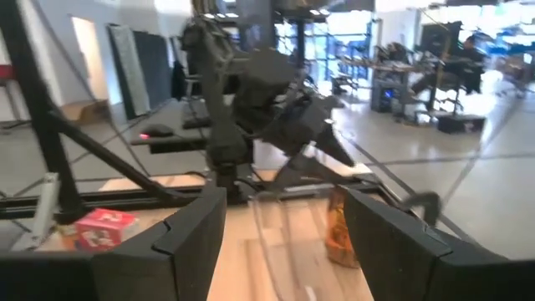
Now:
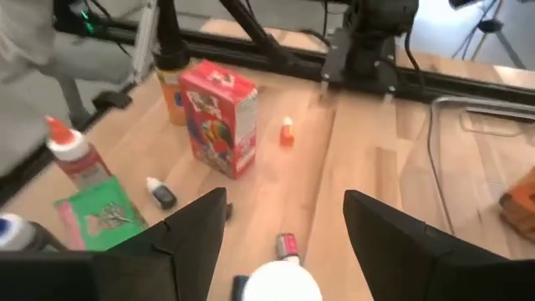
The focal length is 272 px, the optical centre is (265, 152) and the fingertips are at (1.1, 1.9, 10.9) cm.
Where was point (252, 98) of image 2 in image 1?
[134, 224]
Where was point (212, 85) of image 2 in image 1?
[102, 222]
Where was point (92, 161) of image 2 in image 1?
out of view
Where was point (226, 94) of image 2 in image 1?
[113, 225]
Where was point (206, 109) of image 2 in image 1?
[100, 241]
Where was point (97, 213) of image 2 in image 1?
out of view
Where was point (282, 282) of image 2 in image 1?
out of view
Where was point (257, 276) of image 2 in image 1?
out of view
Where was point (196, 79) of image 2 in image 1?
[89, 221]
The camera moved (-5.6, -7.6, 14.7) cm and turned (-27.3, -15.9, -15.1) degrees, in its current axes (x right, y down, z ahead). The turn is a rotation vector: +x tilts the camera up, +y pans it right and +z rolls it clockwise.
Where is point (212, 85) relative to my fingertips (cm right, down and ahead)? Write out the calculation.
Match in image 1: (102, 222)
Lens distortion: small
Corrected for the turn = (102, 222) rotated by (27.3, 15.9, 15.1) degrees = (195, 58)
Parallax in y = 58 - 85 = -27 px
Pixels from centre = 58 - 152 = -94 px
Depth = (focal length * move down - pixels from centre * move ahead) / parallax = (272 * (-7.6) - (-94) * 14.7) / (-27) = (-2067.2 - (-1381.8)) / (-27) = -685.4 / (-27) = 25.4 cm
Right of the camera = (x - centre x) * depth / focal length = (212 - 265) * 25.4 / 272 = -4.9 cm
Down from the camera = (y - centre y) * depth / focal length = (85 - 152) * 25.4 / 272 = -6.3 cm
Offset = (right, down, depth) - fingertips = (-4.9, -6.3, 25.4) - (1.1, 1.9, 10.9) = (-6.0, -8.2, 14.5) cm
Between the fingers? no
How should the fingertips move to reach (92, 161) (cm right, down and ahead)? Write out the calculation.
Match in image 1: out of view, so can't triangulate
Estimated depth: about 25.9 cm
Right of the camera = (x - centre x) * depth / focal length = (92 - 265) * 25.9 / 272 = -16.5 cm
Down from the camera = (y - centre y) * depth / focal length = (161 - 152) * 25.9 / 272 = 0.9 cm
Offset = (right, down, depth) - fingertips = (-16.5, 0.9, 25.9) - (1.1, 1.9, 10.9) = (-17.6, -1.0, 15.0) cm
Between the fingers? no
